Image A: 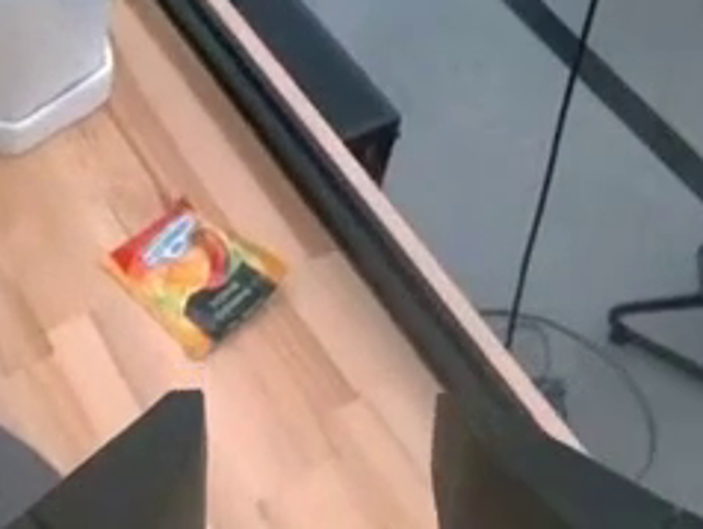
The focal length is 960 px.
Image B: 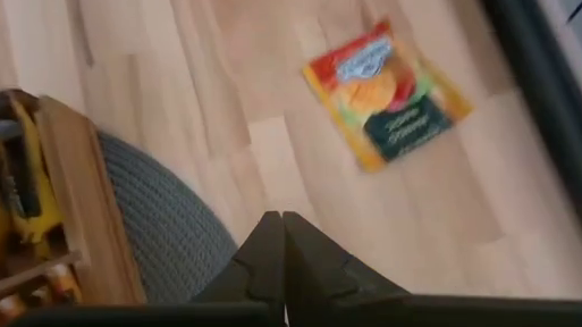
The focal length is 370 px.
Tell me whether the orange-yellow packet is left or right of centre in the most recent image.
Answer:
right
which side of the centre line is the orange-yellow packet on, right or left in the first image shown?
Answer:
left
